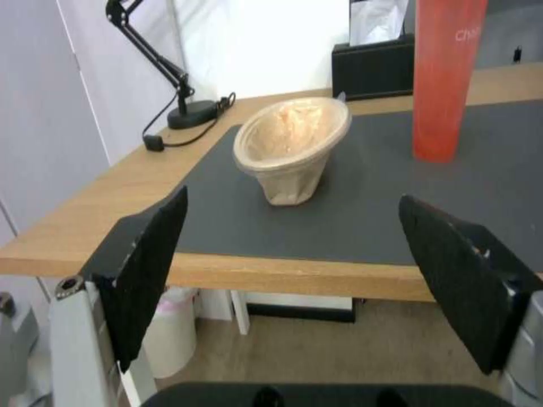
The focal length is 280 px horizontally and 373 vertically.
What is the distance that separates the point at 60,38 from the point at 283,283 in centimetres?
105.8

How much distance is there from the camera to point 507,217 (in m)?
0.281

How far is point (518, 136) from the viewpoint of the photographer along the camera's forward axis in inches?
15.98

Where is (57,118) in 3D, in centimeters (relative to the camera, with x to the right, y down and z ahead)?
(-68.8, -20.8, 88.5)

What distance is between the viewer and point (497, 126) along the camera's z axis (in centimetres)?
44.4

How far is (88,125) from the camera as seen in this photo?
39.48 inches

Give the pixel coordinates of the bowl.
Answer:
(292,146)

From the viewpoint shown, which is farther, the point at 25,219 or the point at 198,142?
the point at 25,219

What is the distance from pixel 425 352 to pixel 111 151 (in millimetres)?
1339

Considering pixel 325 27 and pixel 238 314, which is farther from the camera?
pixel 238 314

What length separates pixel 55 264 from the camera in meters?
0.380

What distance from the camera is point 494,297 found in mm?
80

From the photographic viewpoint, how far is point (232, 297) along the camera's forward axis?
1.186 metres

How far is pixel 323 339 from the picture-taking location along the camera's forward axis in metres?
1.138

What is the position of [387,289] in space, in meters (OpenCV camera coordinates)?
(0.114, 0.062, 0.265)

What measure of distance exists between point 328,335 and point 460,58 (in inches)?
38.72

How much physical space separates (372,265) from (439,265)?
174mm

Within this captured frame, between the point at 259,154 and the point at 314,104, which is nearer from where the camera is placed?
the point at 259,154
